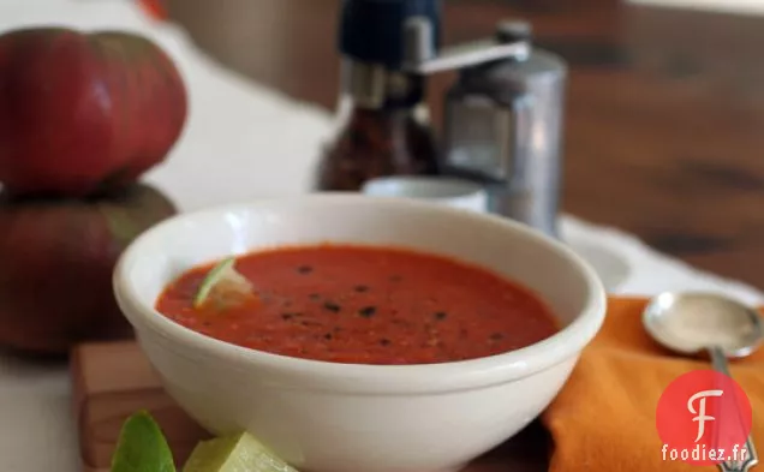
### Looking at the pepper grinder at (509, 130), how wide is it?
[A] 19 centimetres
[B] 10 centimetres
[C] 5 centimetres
C

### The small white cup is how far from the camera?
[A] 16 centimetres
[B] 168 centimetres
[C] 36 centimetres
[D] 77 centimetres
D

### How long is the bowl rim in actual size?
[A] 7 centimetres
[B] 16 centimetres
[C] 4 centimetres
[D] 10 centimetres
B

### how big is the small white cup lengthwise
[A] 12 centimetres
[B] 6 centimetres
B

